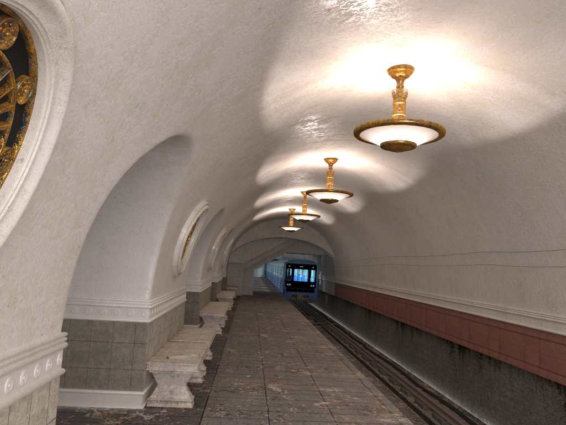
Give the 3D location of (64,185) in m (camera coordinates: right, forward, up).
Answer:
(-1.16, 2.60, 0.14)

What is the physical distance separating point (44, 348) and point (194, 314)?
9.04m

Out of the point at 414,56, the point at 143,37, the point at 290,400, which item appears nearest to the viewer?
the point at 143,37

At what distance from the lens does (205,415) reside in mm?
5506

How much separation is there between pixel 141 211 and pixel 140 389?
2054 millimetres

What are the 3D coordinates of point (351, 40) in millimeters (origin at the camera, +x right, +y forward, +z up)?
(657, 4678, 1638)

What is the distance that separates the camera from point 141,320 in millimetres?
5717

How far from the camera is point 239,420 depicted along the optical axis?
5417 millimetres

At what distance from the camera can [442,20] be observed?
4.44 meters

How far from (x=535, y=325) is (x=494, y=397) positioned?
2078 mm

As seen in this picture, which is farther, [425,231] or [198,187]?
[425,231]

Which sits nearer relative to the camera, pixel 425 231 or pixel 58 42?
pixel 58 42

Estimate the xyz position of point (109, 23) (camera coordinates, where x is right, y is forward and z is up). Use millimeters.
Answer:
(-770, 2171, 836)

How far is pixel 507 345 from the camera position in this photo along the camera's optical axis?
8316 millimetres

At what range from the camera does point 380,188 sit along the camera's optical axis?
38.3 ft

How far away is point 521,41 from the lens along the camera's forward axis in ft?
14.9

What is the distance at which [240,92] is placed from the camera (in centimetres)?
460

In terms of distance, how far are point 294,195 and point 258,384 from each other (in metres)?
9.38

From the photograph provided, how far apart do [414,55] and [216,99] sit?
89.8 inches

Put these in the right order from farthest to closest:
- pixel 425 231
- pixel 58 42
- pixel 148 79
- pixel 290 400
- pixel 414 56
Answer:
pixel 425 231, pixel 290 400, pixel 414 56, pixel 148 79, pixel 58 42

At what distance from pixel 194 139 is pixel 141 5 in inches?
95.5

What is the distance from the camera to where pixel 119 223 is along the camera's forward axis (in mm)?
5697
